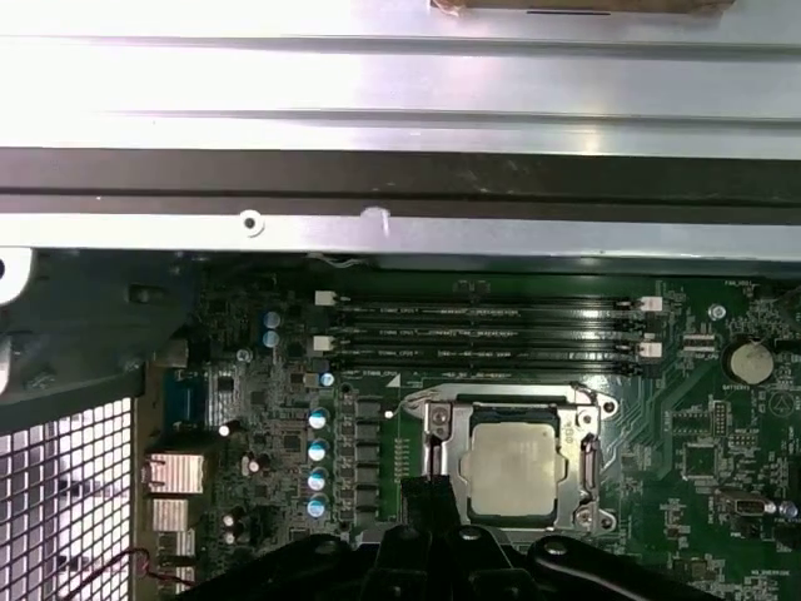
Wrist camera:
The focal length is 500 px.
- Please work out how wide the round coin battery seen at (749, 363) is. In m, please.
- about 0.022 m
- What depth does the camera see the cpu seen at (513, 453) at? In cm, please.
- about 22.9 cm
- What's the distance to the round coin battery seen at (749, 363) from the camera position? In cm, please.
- about 23.2 cm
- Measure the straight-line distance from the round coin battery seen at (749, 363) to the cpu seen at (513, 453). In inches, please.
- about 4.7 in
